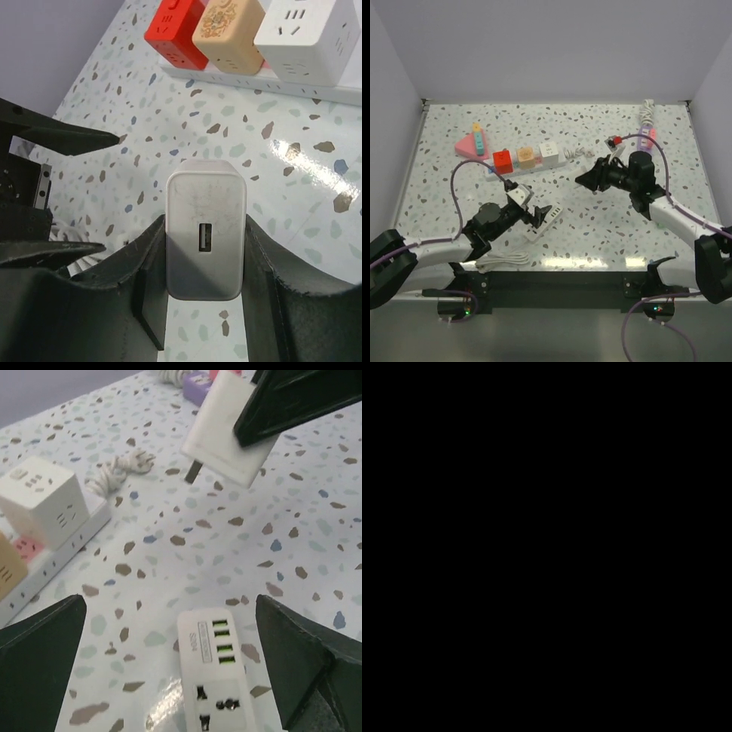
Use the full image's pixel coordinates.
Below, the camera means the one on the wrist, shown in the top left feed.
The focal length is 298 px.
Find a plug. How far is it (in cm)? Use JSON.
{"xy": [207, 226], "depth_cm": 11.8}
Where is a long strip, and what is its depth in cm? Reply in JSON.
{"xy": [360, 82], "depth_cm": 24.6}
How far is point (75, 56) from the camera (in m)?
0.667
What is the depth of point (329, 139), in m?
0.280
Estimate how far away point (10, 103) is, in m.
0.236
